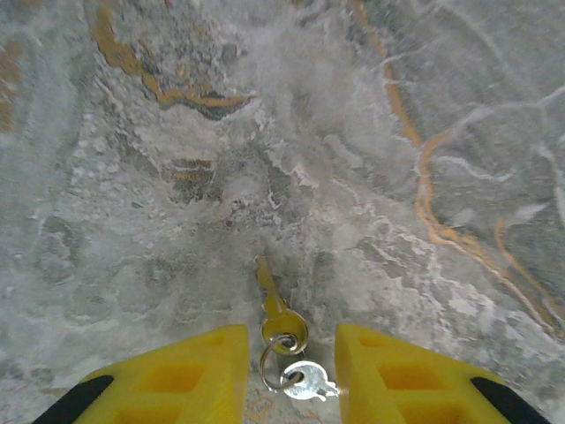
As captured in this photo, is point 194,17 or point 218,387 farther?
point 194,17

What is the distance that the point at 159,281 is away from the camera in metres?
0.098

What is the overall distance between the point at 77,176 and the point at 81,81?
0.99 inches

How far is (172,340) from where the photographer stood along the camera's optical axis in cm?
10.0

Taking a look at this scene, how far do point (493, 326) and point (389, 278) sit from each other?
0.134ft

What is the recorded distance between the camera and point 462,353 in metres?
0.113

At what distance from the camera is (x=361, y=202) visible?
10.4 cm

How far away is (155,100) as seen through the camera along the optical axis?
0.094 m

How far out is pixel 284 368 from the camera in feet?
0.343

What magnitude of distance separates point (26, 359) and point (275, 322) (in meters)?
0.070

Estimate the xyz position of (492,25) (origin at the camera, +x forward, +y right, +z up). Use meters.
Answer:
(0.104, 0.063, 0.057)

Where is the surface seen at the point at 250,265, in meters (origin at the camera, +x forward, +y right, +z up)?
(0.101, -0.011, -0.015)

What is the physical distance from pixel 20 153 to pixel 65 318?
4.6 centimetres

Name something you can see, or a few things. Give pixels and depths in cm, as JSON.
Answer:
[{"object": "brass key", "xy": [273, 301], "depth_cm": 10.2}]

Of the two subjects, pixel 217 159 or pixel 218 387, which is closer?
pixel 218 387

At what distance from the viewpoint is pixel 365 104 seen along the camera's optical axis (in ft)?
0.332

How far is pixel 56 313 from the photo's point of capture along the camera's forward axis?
0.095 metres
